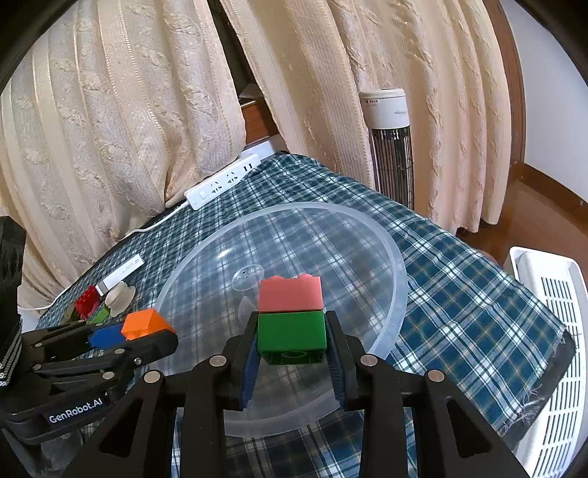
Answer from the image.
1. To put a marker next to the orange block at (145, 324) on the side farthest from the green block at (292, 333), should it go on the right or left of the orange block at (145, 324) in the photo?
[a] right [b] left
[b]
2. One person says the orange block at (145, 324) is left of the pink block at (290, 294) in the camera view; another says right. Which word did the correct person use: right or left?
[a] left [b] right
[a]
